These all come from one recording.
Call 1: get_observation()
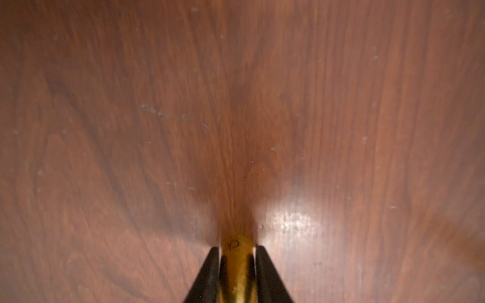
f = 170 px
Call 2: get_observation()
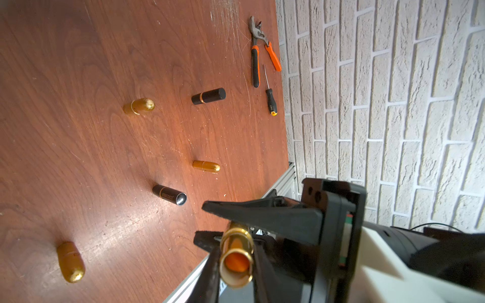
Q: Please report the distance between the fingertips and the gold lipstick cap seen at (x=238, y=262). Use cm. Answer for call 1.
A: ~1.4 cm.
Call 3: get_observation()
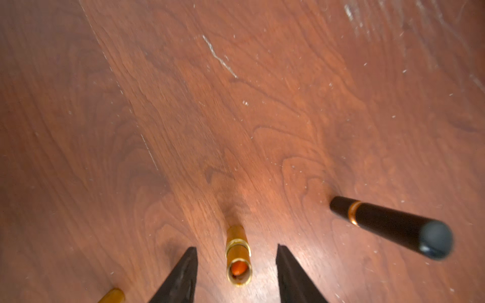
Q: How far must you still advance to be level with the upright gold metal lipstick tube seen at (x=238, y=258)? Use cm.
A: ~0.9 cm.
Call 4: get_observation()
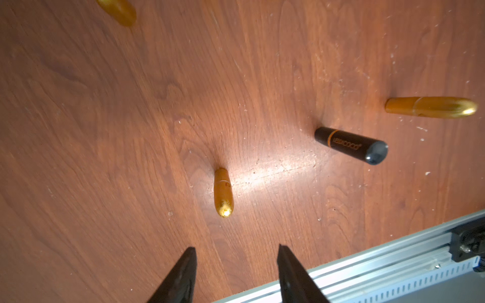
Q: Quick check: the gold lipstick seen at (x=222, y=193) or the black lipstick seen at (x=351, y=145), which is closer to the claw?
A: The gold lipstick.
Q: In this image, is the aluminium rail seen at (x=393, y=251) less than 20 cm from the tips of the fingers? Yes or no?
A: No.
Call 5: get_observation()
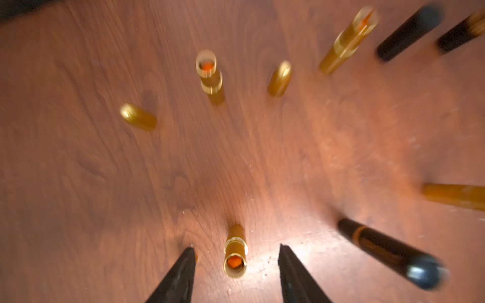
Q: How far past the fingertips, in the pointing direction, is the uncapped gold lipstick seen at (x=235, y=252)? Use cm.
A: ~2.1 cm.
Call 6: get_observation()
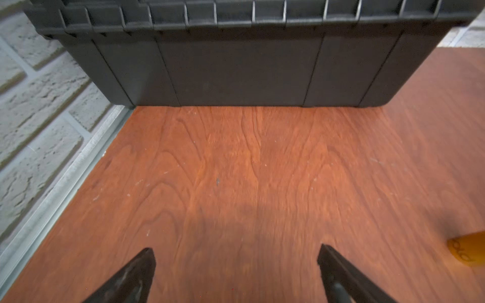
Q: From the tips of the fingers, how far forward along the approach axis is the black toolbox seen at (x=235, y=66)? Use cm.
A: ~15.8 cm.
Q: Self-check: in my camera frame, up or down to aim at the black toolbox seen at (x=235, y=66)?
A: Up.
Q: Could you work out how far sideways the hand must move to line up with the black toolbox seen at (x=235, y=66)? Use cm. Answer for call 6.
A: Left by 0.3 cm.
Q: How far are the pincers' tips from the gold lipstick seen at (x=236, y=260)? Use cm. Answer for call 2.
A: ~1.4 cm.
